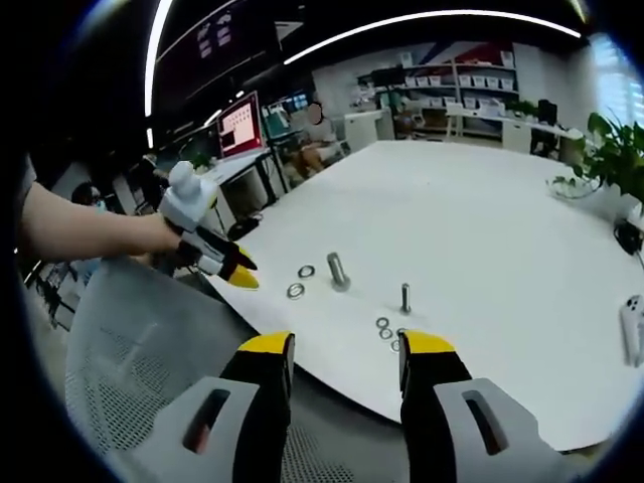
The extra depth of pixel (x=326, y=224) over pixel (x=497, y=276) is 25.3 cm.
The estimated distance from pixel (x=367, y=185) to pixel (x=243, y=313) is 53.1 cm.
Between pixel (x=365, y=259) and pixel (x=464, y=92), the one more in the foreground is pixel (x=365, y=259).
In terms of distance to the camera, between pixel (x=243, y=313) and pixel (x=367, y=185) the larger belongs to pixel (x=367, y=185).
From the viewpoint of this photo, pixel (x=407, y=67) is 373.6 cm away.
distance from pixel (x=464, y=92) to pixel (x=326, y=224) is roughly 517.1 cm
